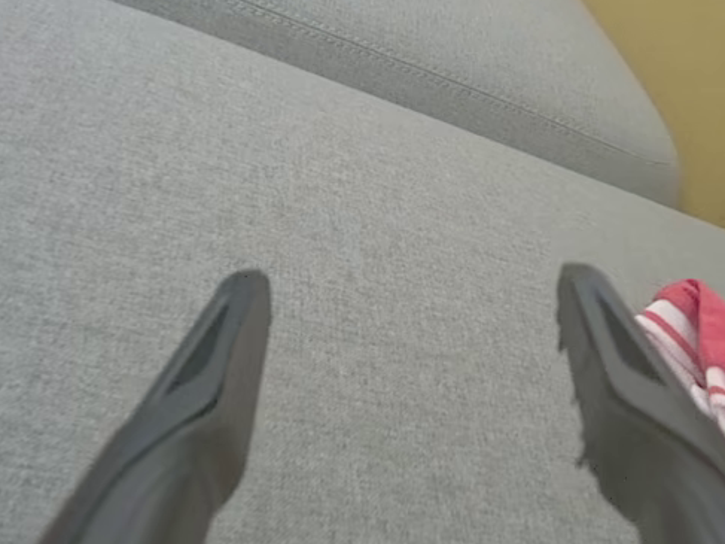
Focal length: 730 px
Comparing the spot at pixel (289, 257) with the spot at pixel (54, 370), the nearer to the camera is the spot at pixel (54, 370).
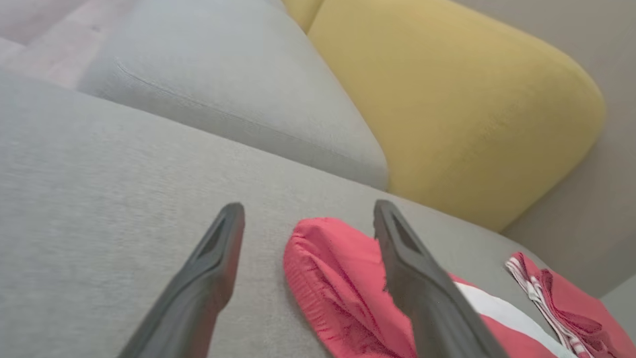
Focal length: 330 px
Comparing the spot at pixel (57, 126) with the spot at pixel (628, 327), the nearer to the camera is the spot at pixel (57, 126).
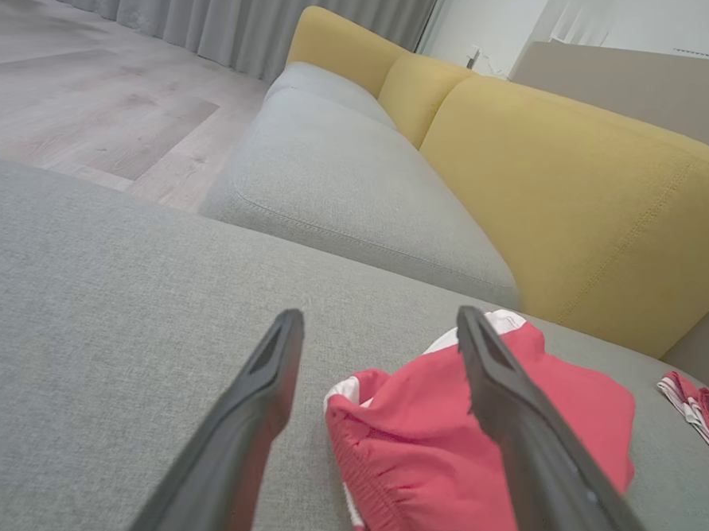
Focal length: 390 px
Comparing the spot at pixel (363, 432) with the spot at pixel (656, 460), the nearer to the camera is the spot at pixel (363, 432).
